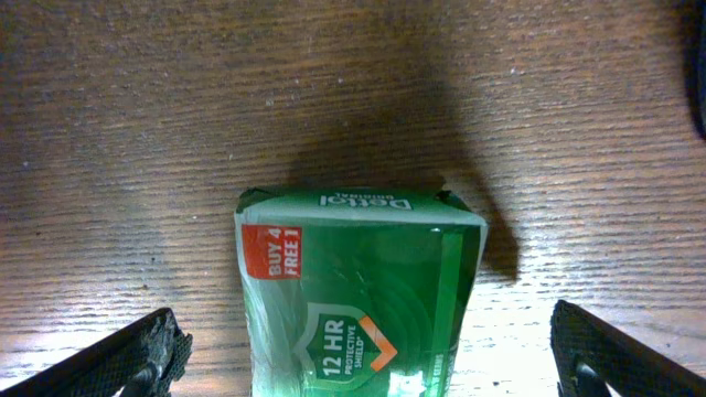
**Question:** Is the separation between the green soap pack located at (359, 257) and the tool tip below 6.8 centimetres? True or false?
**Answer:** true

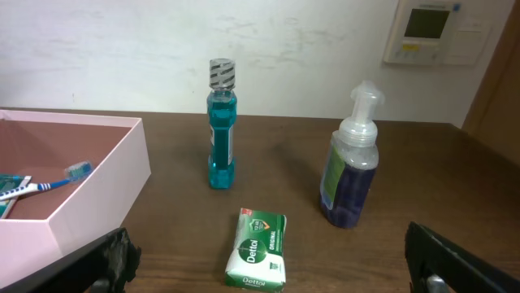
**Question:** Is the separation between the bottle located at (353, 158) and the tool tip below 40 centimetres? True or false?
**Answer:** true

